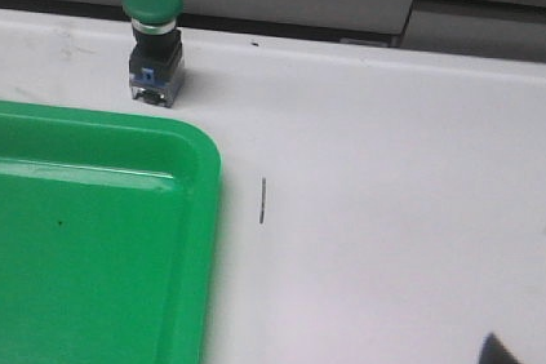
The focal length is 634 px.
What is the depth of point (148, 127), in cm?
40.1
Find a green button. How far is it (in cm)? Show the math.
Pixel: (154, 41)
Endpoints: (134, 44), (182, 44)
Span in pixels = 182 − 134 = 48 px
Physical span ≈ 3.3 cm
Depth = focal length × physical span / span in pixels = 634 × 3.3 / 48 = 43.6 cm
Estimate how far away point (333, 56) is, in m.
0.505
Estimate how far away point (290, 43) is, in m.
0.511
